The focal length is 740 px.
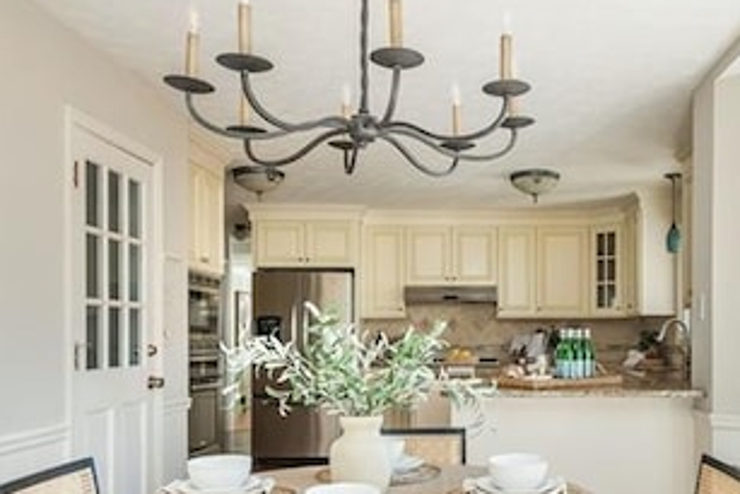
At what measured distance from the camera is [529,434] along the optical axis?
133 inches

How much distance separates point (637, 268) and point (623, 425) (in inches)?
99.9

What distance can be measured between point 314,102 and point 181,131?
82cm

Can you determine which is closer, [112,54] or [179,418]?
[112,54]

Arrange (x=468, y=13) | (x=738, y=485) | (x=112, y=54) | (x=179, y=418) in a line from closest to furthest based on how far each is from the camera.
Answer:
(x=738, y=485)
(x=468, y=13)
(x=112, y=54)
(x=179, y=418)

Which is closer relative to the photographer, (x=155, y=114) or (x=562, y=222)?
(x=155, y=114)

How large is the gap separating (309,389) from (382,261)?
4.98 meters

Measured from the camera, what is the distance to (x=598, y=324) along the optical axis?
644 cm

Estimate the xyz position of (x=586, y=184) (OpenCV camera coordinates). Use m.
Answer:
(1.68, -0.48, 5.58)

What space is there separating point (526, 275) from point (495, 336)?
70 cm

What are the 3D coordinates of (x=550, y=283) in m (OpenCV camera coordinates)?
(1.61, 0.32, 6.38)

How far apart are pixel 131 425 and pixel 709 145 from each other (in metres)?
2.92

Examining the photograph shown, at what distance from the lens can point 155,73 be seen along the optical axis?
12.0 feet

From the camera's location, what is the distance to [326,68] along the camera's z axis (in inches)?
135

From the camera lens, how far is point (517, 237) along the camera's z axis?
21.4 feet

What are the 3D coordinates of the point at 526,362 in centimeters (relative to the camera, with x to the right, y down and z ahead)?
(130, 96, 592)

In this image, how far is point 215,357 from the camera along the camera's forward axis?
4.99 meters

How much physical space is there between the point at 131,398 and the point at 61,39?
5.02 ft

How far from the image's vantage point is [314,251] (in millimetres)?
6391

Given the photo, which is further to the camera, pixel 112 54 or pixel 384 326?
pixel 384 326

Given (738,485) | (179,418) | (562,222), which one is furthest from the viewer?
(562,222)

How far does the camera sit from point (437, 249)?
21.6 ft

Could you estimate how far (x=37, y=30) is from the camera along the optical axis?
9.87 feet
